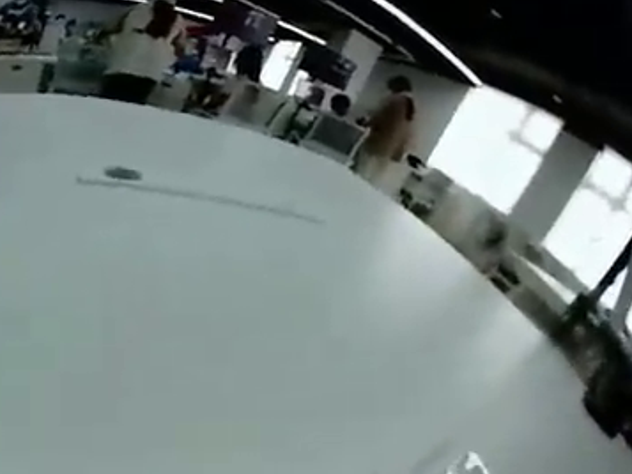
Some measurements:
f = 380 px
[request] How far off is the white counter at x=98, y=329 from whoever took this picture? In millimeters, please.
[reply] Roughly 159 mm.
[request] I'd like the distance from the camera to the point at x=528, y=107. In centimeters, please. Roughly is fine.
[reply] Looks like 441 cm.
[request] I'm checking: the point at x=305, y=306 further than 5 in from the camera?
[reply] Yes
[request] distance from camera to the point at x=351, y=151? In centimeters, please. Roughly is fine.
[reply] 313 cm from the camera.
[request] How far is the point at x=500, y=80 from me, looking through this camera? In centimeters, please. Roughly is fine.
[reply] Approximately 450 cm.
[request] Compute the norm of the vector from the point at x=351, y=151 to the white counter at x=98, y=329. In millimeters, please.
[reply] About 3103 mm, straight-line.
